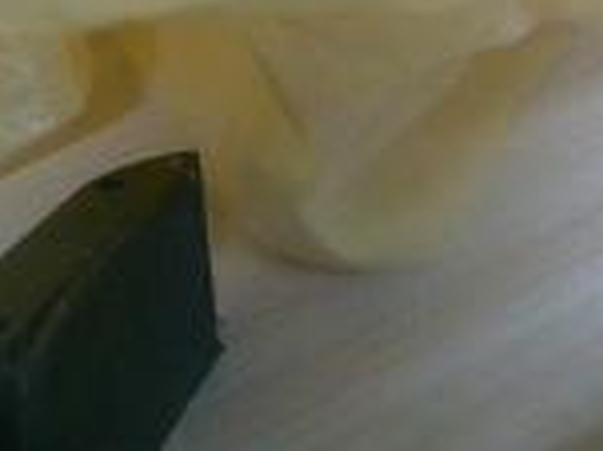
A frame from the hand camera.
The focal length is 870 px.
Query: Let me know the depth of the surface at <241, 413>.
Options: 7.1 centimeters | 4.6 centimeters | 3.0 centimeters | 10.9 centimeters
Result: 10.9 centimeters
Query: Checking: how far is the surface at <25, 421> from my camera right now?
Options: 1.9 centimeters | 1.0 centimeters | 6.9 centimeters | 3.6 centimeters
Result: 6.9 centimeters
Query: The surface at <21, 137>: less than 5 centimeters from camera?
Options: No | Yes
Result: No
